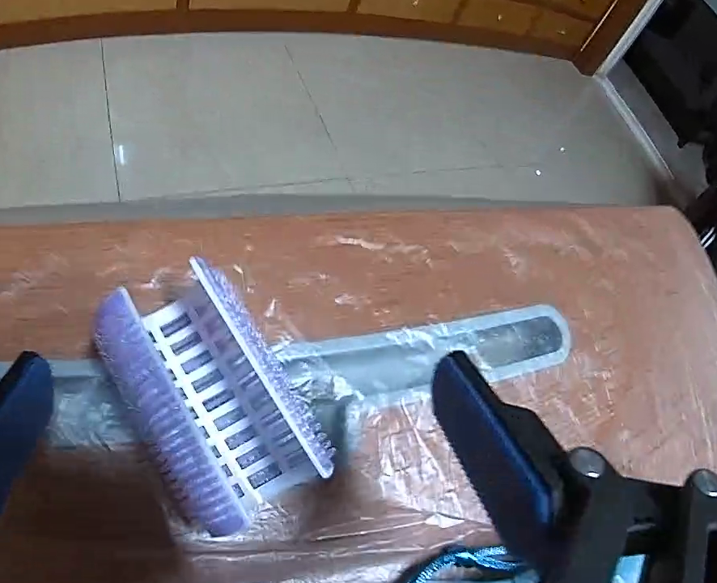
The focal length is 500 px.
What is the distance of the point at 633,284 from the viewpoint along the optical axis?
26.7cm

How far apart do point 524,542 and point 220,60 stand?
1.489 metres

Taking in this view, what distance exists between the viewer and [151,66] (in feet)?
3.945

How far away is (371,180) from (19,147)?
0.912 meters

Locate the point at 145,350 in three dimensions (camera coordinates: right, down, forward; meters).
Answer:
(-0.053, 0.016, 0.117)

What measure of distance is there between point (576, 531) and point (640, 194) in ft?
7.566

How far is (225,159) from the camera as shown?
3.790 feet

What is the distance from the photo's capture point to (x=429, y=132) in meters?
1.500

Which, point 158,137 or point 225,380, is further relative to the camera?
point 158,137

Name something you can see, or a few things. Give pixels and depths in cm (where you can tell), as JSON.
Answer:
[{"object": "long grey tray", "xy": [504, 341], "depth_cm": 20.9}, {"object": "purple brush", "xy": [213, 397]}]

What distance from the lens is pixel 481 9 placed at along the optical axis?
173.0cm

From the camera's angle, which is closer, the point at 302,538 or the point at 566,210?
the point at 302,538

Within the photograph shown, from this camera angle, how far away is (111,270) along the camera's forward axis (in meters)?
0.155

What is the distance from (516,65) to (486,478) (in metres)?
2.242

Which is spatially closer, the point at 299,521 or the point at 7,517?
the point at 7,517

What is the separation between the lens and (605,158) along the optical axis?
1945mm

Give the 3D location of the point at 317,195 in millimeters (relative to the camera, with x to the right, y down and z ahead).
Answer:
(-99, -237, 1218)

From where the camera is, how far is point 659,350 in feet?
0.831
